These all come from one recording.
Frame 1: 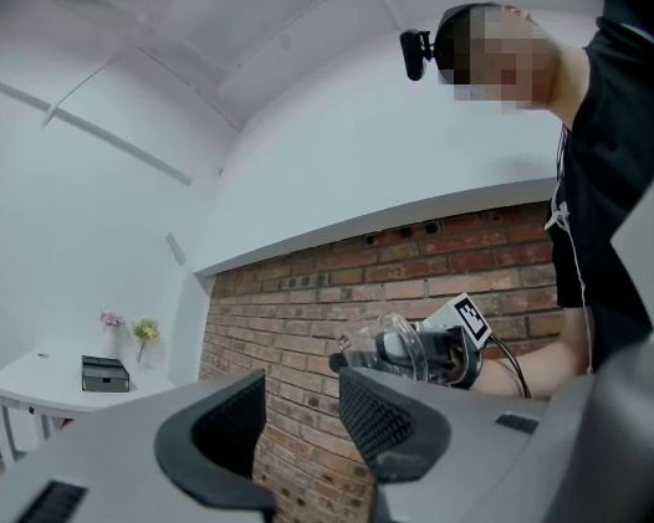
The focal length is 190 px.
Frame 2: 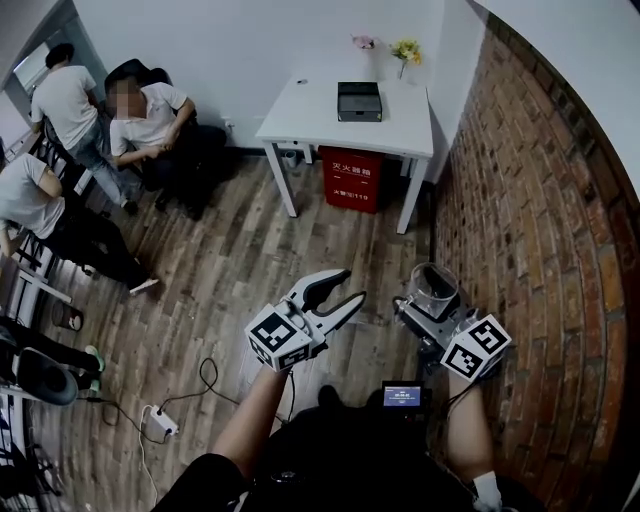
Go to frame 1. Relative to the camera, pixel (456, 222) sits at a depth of 493 mm.
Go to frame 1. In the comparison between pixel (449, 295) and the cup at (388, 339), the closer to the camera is the cup at (388, 339).
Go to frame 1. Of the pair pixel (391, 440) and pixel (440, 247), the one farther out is pixel (440, 247).
